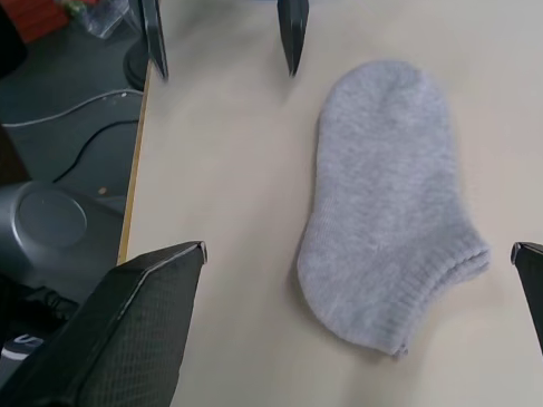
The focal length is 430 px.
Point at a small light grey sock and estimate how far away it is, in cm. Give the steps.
Position in the image: (393, 238)
Edges: (306, 231), (455, 188)
Size in the image = √((455 − 306)² + (231 − 188)²) = 155 px
Physical size ≈ 7.9 cm
Depth = focal length × physical size ÷ size in the image = 430 × 7.9 ÷ 155 = 21.9 cm
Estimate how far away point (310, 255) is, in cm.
20.4
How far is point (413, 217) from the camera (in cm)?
21.3
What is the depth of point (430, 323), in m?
0.183
